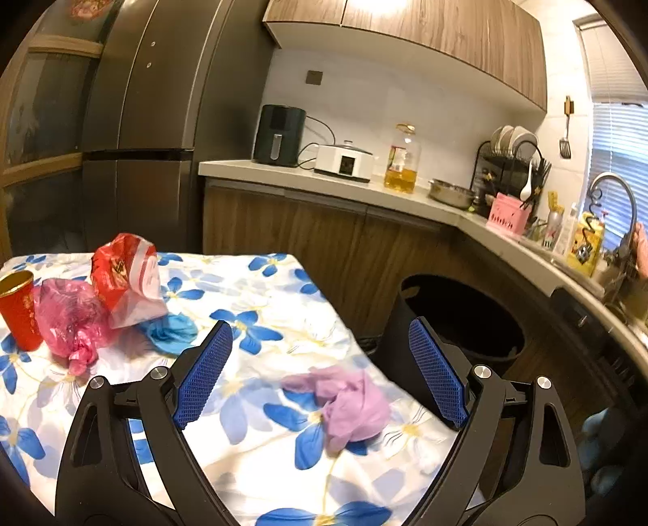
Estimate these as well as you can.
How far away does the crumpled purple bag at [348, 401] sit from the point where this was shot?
212 millimeters
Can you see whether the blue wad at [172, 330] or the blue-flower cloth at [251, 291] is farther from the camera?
the blue-flower cloth
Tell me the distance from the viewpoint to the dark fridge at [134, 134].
625 millimeters
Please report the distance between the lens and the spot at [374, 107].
1146 millimeters
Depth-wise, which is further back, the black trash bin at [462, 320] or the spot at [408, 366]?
the black trash bin at [462, 320]
